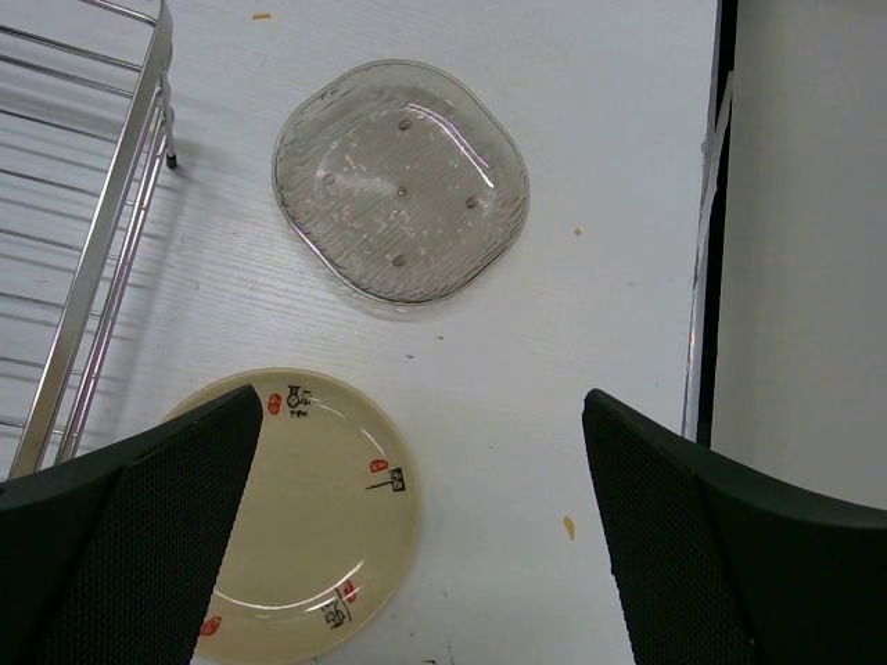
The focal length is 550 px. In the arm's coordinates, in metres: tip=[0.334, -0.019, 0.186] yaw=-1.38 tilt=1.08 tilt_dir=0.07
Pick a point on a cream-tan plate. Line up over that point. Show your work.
Cream-tan plate: at (322, 546)
Going straight down, the gripper lands at: (366, 420)
Error right in the image ≈ -0.022 m
Error up in the image ≈ -0.069 m
Image right, in the arm's axes = (cos(yaw), sin(yaw)) = (cos(-1.38), sin(-1.38)) = (0.190, -0.982)
Image up, in the arm's axes = (-sin(yaw), cos(yaw)) = (0.982, 0.190)
Move = error right × image right + error up × image up = -0.022 × (0.190, -0.982) + (-0.069) × (0.982, 0.190) = (-0.072, 0.008) m
New position = tip + move = (0.334, -0.019) + (-0.072, 0.008) = (0.262, -0.011) m
Length of the move = √((-0.072)² + 0.008²) = 0.072 m
Already lined up (within 0.02 m)? 0.072 ≥ 0.02, so no
